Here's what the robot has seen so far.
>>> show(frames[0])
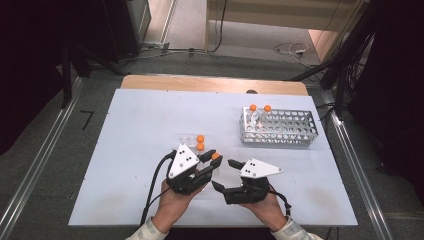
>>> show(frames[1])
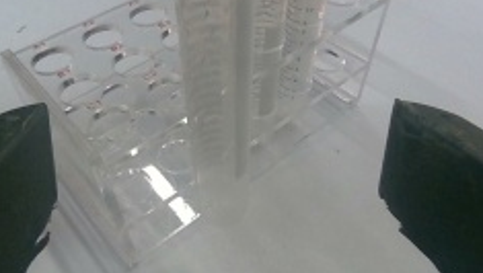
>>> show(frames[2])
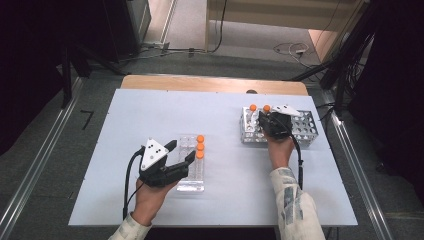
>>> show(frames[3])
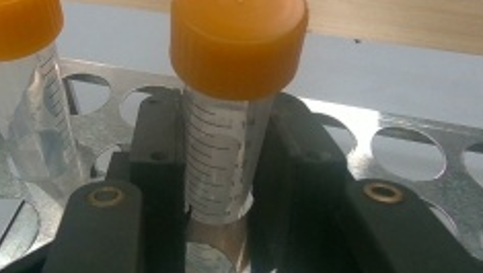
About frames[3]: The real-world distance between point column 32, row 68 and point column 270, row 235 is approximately 53mm.
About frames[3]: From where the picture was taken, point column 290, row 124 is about 88mm away.
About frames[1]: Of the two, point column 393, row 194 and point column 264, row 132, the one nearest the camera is point column 393, row 194.
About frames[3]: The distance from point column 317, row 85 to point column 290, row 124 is 166mm.
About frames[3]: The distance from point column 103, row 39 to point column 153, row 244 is 210mm.
